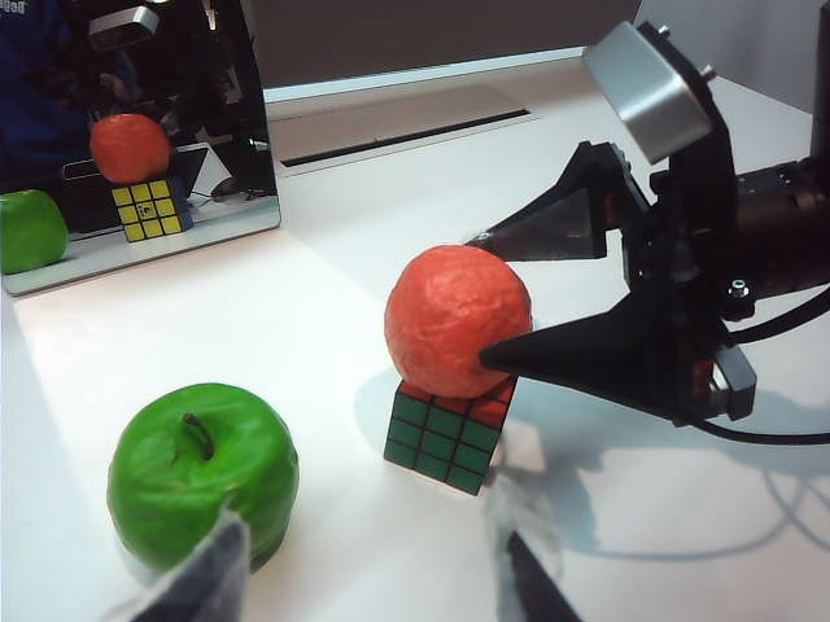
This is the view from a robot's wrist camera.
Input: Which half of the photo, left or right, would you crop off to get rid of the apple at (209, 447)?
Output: Left.
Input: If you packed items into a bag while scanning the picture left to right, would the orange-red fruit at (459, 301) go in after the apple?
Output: Yes.
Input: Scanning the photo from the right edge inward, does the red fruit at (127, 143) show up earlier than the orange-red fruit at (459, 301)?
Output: No.
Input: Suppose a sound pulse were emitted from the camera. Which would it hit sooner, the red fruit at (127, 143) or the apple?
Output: The apple.
